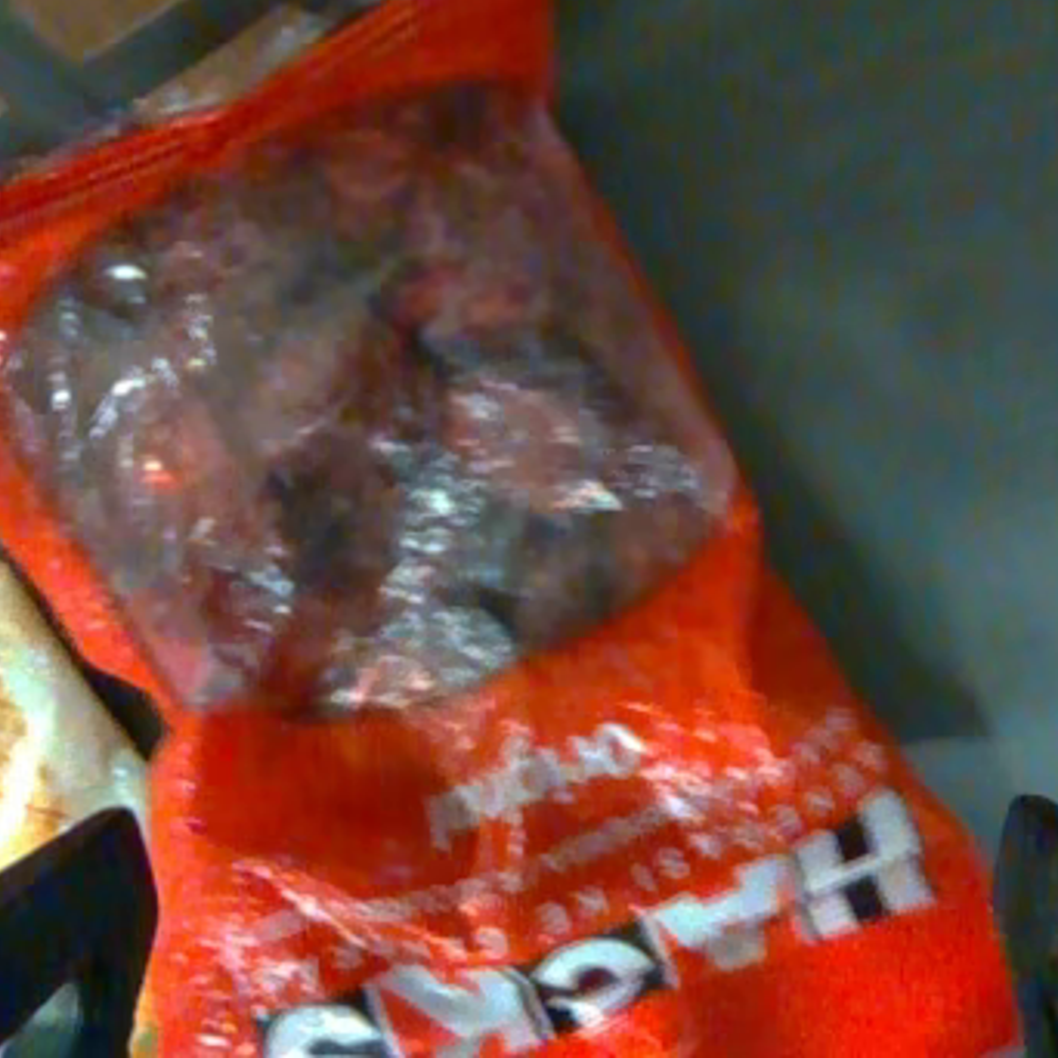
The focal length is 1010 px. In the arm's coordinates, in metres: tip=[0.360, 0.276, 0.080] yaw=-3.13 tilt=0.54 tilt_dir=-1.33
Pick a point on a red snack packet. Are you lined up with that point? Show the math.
Red snack packet: pixel (610, 852)
Going straight down, the gripper lands at: (602, 798)
Error right in the picture ≈ 0.002 m
Error up in the picture ≈ -0.007 m
Picture right, in the arm's axes = (cos(yaw), sin(yaw)) = (cos(-3.13), sin(-3.13)) = (-1.000, -0.012)
Picture up, in the arm's axes = (-sin(yaw), cos(yaw)) = (0.012, -1.000)
Move = error right · picture right + error up · picture up = 0.002 · (-1.000, -0.012) + (-0.007) · (0.012, -1.000) = (-0.002, 0.007) m
Target = tip + move = (0.360, 0.276) + (-0.002, 0.007) = (0.358, 0.283) m
Distance to move = √((-0.002)² + 0.007²) = 0.007 m
Lined up (within 0.02 m)? 0.007 < 0.02, so yes
